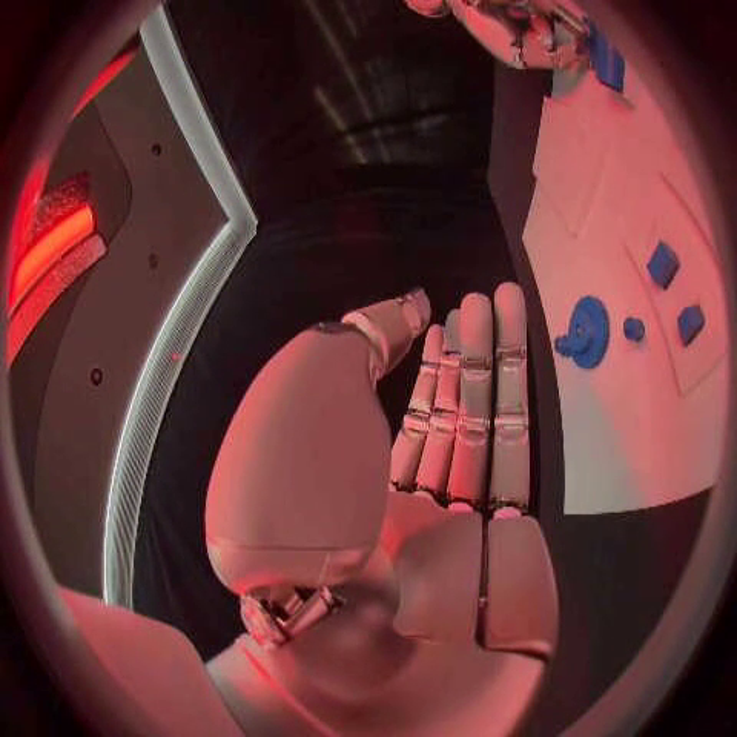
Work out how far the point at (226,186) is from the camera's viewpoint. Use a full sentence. The distance between the lens and the point at (226,186) is 1.32 m.
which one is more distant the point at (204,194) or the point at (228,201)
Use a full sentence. Depth comparison of the point at (204,194) and the point at (228,201): the farther is the point at (228,201).
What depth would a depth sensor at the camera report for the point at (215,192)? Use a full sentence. The estimated depth of the point at (215,192) from the camera is 1.25 m.
